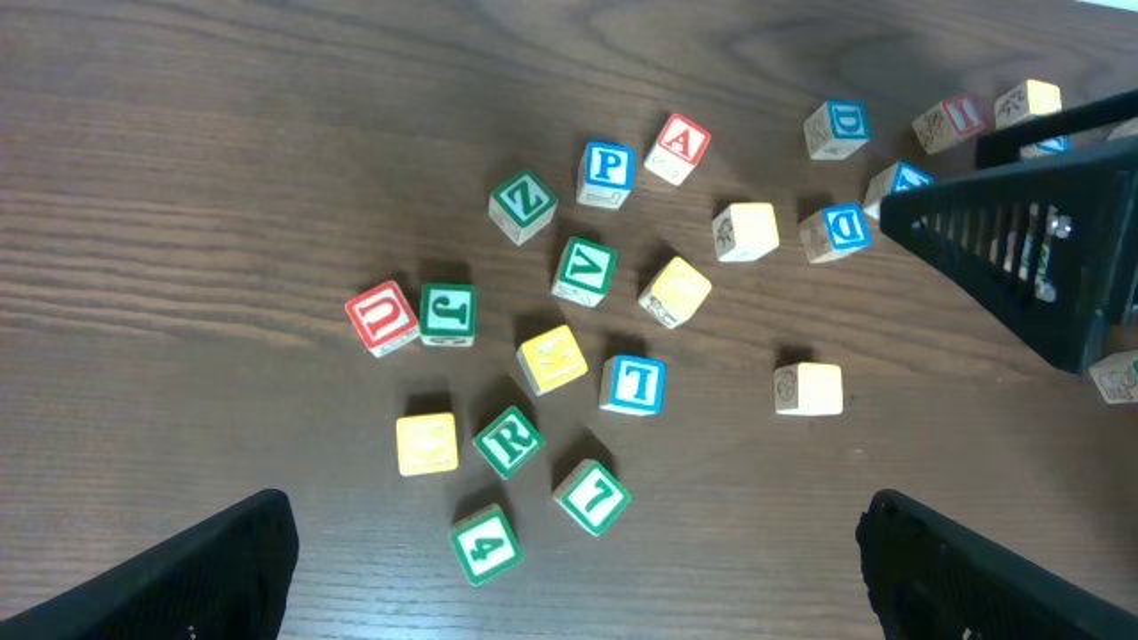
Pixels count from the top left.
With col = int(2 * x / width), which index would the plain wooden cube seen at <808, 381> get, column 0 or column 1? column 1
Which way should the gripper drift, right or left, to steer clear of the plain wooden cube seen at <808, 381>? left
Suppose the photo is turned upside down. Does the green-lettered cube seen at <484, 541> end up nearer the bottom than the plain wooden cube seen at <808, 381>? no
